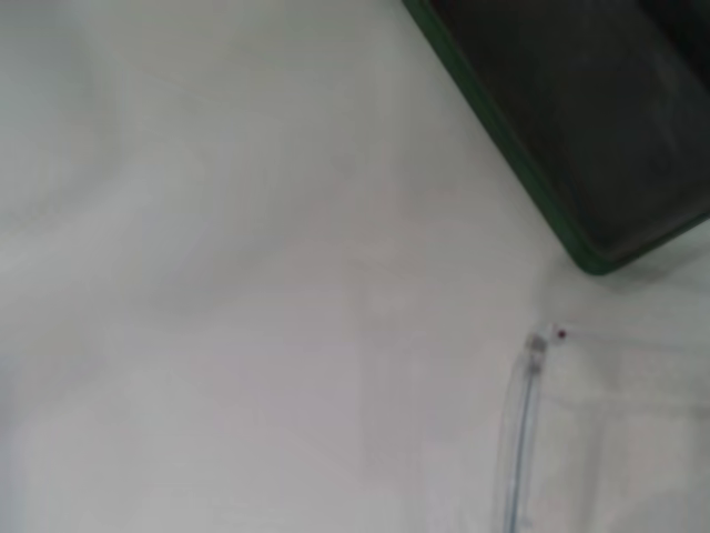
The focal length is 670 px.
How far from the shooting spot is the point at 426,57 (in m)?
0.29

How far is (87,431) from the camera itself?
0.805ft

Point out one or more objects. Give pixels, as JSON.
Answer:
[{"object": "green glasses case", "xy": [577, 123]}]

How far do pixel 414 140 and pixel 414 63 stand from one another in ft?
0.12

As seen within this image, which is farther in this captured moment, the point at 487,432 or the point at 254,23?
the point at 254,23

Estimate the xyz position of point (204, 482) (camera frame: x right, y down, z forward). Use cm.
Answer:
(-5.6, 7.5, 23.9)

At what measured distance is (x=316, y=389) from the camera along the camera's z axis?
0.25m

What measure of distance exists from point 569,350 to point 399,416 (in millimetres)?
67

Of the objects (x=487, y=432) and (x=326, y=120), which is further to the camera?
(x=326, y=120)

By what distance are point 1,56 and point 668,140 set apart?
27.9cm

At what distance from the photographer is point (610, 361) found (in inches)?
9.64

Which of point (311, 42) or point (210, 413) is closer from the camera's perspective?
point (210, 413)

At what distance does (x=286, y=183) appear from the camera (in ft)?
0.90

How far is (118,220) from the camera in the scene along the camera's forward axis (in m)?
0.27

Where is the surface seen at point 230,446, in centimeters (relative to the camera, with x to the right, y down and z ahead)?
(-4.7, 6.3, 24.2)

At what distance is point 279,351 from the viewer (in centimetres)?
25.2

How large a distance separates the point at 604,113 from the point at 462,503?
0.515ft

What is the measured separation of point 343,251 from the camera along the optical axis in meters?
0.26
